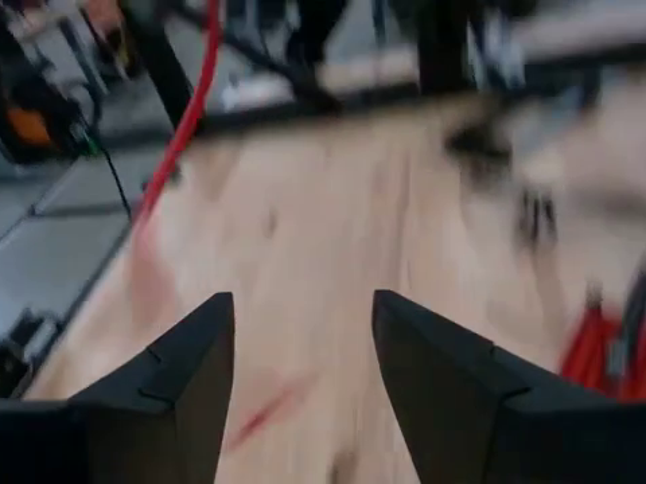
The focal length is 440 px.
- Do we move right or left to line up with the red bit holder at pixel x=621, y=358?
- I'd say right.
- How far ahead, along the approach direction, is the red bit holder at pixel x=621, y=358 from the gripper fingers in millimeters?
- Approximately 101 millimeters.
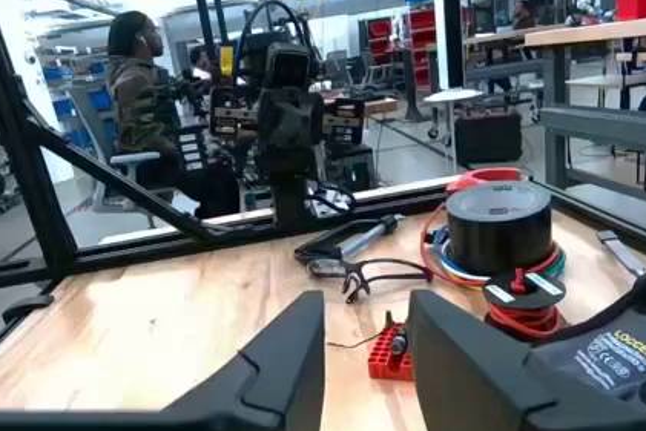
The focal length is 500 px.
- Do we move right or left to line up with the red pegged block at pixel x=388, y=367?
- I'd say right.
- How far ahead, along the approach direction, is the red pegged block at pixel x=388, y=367 from the gripper fingers in millimeters?
- Approximately 235 millimeters.
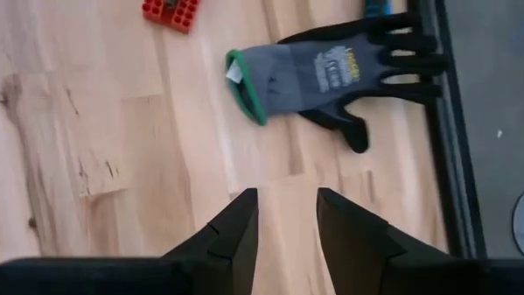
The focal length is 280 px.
- Do we move right or left to line up with the red bit holder at pixel x=174, y=17?
- I'd say left.
- How far ahead, along the approach direction, is the red bit holder at pixel x=174, y=17 from the gripper fingers in millimeters?
- Approximately 197 millimeters.
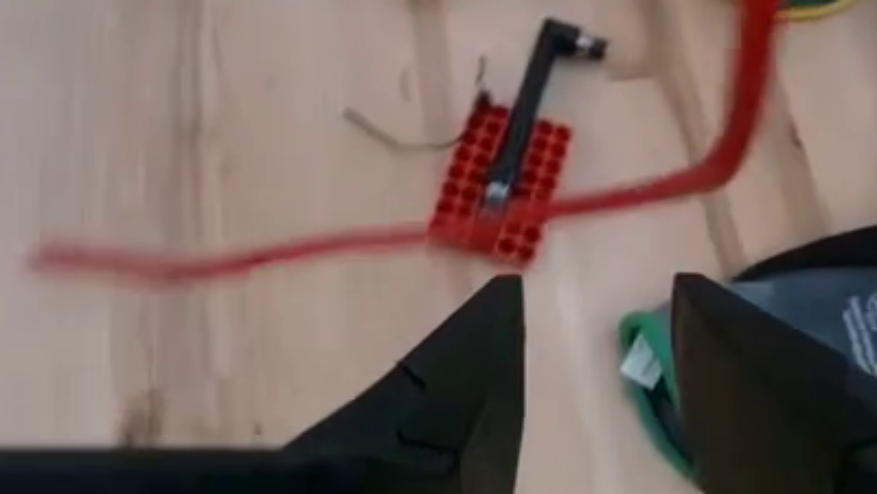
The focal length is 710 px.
- Do we move right or left to line up with the red bit holder at pixel x=503, y=240?
- I'd say left.
- How far ahead, along the approach direction, is the red bit holder at pixel x=503, y=240 from the gripper fingers in millimeters?
- Approximately 170 millimeters.
